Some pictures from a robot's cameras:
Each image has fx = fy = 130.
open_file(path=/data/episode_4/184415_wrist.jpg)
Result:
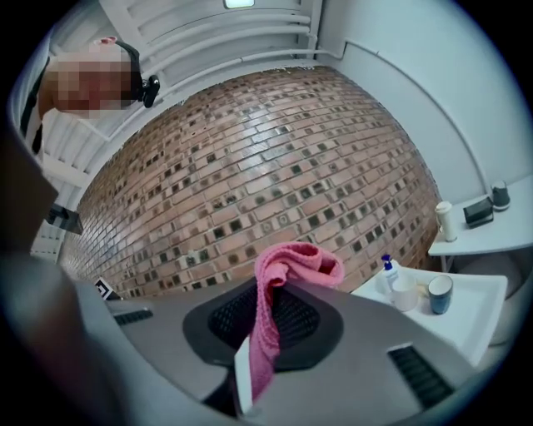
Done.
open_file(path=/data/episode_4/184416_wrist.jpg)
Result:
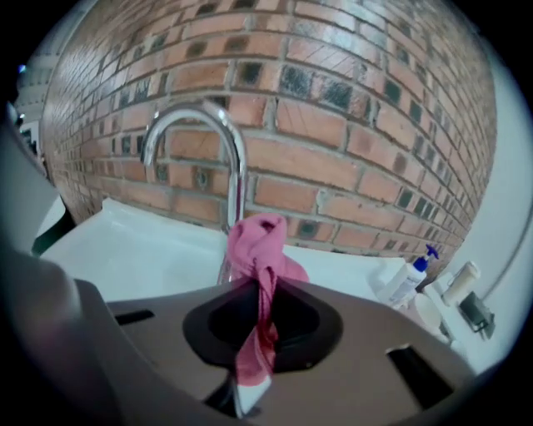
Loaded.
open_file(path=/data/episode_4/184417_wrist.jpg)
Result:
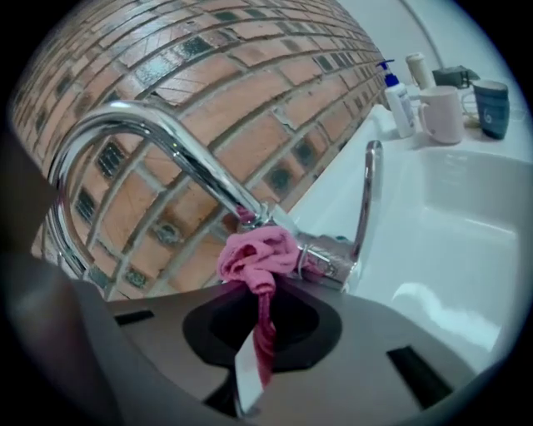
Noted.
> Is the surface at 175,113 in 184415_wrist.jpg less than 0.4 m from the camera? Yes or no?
no
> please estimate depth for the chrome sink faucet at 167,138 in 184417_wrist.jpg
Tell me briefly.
Around 0.060 m.
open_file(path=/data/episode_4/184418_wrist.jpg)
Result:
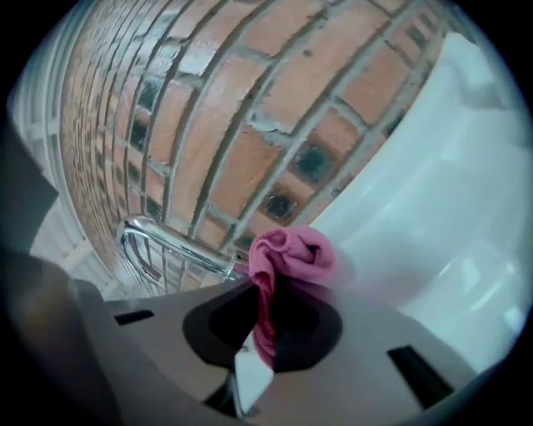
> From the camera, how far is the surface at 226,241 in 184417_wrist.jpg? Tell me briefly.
The surface at 226,241 in 184417_wrist.jpg sits about 0.168 m away.
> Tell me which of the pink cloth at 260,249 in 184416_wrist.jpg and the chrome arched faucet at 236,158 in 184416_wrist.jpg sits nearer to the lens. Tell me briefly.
The closer one is the pink cloth.
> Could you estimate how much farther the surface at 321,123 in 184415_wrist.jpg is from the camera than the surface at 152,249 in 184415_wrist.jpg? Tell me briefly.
0.100 m behind.
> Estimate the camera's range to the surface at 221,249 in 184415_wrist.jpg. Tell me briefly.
Maybe 0.487 m.
